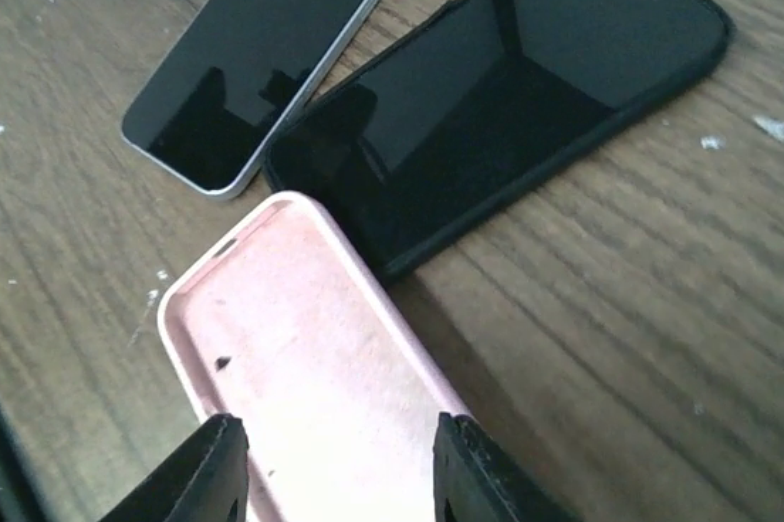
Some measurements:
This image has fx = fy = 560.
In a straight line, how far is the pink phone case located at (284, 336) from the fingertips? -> Roughly 9.4 cm.
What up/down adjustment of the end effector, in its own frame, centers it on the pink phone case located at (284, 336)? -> Down: 3.5 cm.
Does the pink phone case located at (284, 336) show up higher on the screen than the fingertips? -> Yes.
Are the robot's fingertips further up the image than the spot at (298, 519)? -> Yes.
